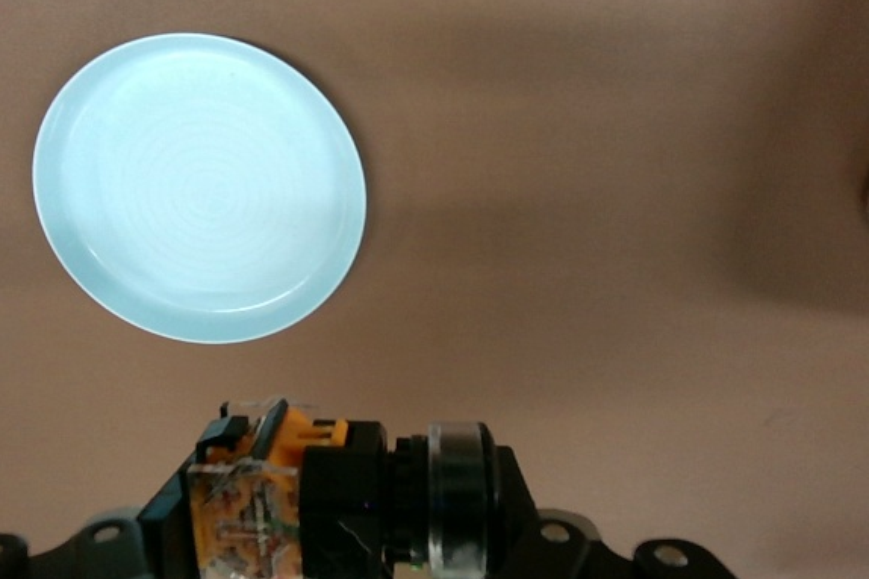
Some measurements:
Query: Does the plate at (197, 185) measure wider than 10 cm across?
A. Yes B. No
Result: A
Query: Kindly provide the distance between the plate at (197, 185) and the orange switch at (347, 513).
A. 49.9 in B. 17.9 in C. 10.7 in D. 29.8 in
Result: C
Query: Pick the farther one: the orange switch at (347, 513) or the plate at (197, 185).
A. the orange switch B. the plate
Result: B
